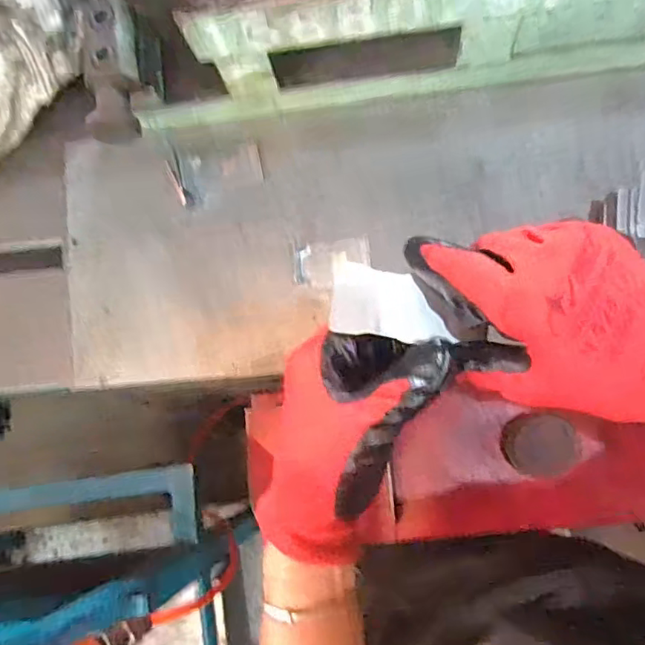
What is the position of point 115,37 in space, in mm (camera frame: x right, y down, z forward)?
(-150, -206, 437)

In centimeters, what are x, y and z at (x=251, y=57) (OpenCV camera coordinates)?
(-5.0, -18.8, 42.6)

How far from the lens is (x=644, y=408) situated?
237 mm

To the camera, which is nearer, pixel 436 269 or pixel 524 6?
pixel 436 269

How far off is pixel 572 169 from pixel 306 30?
23.2 centimetres

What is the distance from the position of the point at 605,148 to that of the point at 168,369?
15.62 inches

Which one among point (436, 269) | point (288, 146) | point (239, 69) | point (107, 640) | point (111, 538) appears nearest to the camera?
point (436, 269)

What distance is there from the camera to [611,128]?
18.17 inches

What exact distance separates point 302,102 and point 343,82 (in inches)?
1.45

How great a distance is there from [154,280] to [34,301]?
359 millimetres

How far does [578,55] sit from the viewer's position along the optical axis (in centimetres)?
45.2

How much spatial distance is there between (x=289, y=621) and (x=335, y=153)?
0.35 meters

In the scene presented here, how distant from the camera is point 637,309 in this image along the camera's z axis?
0.762 ft

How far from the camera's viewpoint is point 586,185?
18.07 inches

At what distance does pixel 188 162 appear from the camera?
0.49 meters

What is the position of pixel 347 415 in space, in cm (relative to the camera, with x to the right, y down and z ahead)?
(1.2, 4.6, 27.4)

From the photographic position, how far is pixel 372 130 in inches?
18.94

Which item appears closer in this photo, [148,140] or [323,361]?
[323,361]

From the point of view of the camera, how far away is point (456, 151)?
472mm

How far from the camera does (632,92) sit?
466 mm

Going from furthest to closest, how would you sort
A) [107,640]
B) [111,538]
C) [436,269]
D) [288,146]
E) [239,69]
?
[111,538], [288,146], [239,69], [107,640], [436,269]

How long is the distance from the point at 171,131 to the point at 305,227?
0.14 meters

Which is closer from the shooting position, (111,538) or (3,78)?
(3,78)
